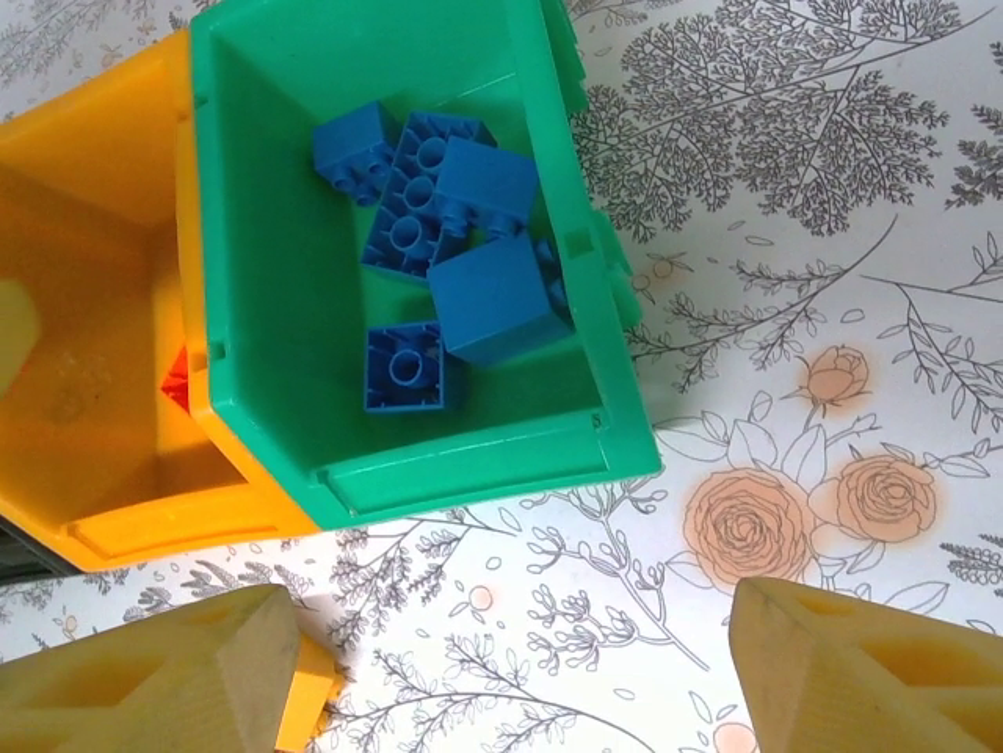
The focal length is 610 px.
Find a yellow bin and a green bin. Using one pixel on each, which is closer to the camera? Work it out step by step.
Yellow bin: pixel (113, 477), depth ≈ 26.5 cm
Green bin: pixel (549, 419), depth ≈ 18.0 cm
Comparison: 18.0 < 26.5
Closer to the camera: green bin
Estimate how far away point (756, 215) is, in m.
0.21
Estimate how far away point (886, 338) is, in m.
0.19
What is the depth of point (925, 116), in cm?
19.6
